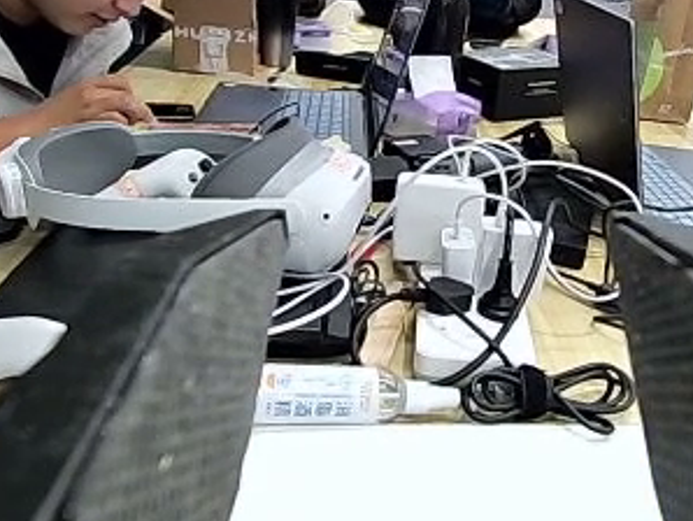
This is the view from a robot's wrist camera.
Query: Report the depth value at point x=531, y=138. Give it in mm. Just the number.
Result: 917
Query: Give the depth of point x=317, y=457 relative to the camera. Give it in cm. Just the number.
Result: 44.7
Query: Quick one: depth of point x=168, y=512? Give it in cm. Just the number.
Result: 7.2
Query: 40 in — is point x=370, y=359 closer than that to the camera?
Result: yes
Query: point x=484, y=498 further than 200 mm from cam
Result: yes
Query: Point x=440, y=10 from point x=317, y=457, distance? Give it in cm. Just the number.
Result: 84.0
